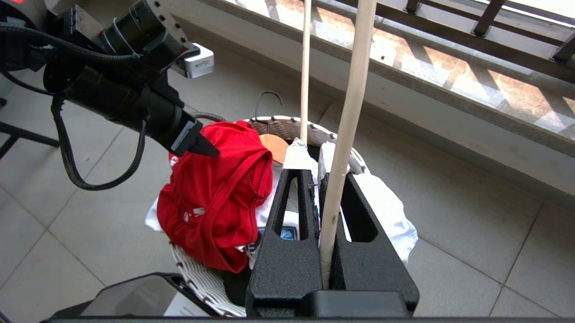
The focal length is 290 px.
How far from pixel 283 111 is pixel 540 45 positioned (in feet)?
1.973

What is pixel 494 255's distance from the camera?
677 mm

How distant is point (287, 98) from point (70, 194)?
2.568 ft

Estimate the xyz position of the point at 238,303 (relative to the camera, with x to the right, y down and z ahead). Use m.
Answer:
(-0.082, 0.233, 0.473)

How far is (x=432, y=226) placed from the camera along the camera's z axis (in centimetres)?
72.5

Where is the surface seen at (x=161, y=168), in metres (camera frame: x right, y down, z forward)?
(-0.402, 0.024, 0.923)

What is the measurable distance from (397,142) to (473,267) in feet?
1.146

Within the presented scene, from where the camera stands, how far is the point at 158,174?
919 millimetres

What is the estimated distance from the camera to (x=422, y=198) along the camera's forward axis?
74.8cm

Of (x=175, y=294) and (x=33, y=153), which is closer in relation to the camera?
(x=175, y=294)

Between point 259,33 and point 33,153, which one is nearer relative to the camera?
point 259,33

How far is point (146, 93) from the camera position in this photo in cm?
28.6

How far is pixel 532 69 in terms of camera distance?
48.6 cm

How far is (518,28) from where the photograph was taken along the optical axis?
487mm

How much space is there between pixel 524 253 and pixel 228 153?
2.327 feet

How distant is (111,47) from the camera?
0.805 ft

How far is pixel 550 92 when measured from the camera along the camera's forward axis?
0.497 metres

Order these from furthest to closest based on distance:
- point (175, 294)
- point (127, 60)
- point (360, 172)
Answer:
point (175, 294) → point (360, 172) → point (127, 60)

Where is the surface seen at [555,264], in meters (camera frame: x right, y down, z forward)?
(0.593, 0.234, 0.647)

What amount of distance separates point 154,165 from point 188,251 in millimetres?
541

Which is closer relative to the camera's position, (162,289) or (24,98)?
(162,289)

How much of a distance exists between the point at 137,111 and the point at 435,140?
69.3 cm

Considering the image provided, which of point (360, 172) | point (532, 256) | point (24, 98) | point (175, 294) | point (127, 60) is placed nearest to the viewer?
point (127, 60)
